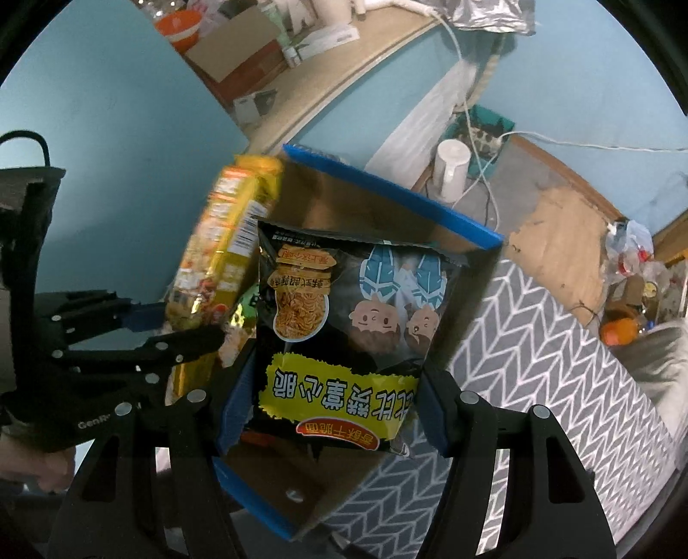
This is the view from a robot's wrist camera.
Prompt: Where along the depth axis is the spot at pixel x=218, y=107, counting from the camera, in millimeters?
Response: Its depth is about 273 mm.

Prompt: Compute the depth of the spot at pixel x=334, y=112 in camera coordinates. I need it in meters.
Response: Somewhere near 0.430 m.

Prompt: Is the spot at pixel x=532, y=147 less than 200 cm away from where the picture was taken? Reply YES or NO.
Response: YES

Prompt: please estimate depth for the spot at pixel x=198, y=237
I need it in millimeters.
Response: Estimated at 140 mm.

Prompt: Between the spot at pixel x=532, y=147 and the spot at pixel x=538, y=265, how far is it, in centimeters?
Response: Straight line: 59.0 cm.

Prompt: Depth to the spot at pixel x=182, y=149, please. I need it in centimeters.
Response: Its depth is about 27.6 cm.

